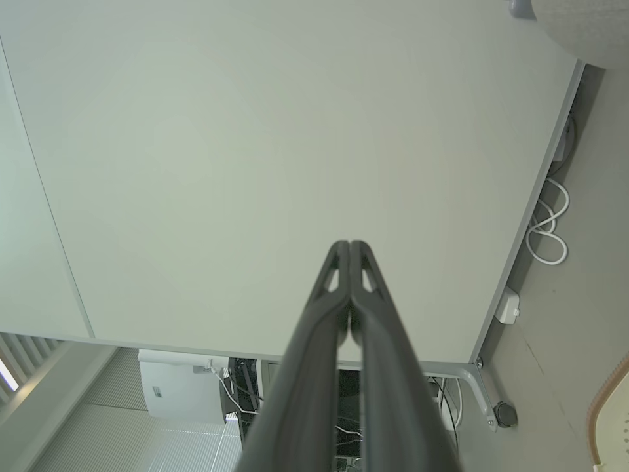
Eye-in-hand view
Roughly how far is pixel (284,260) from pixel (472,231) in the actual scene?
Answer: Roughly 47.8cm.
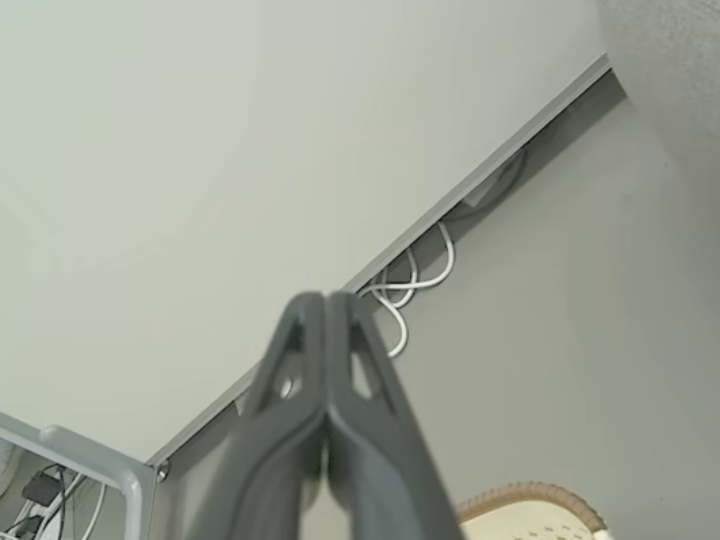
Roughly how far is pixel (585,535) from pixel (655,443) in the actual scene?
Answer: Roughly 14.9cm.
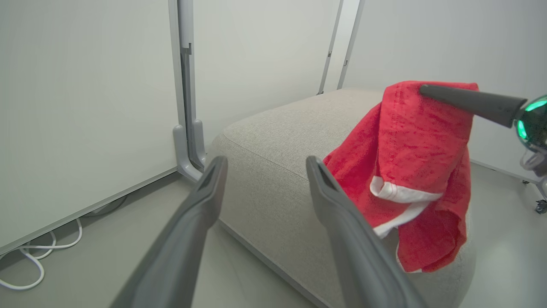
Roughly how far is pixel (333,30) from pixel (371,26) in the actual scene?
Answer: Roughly 24.1cm.
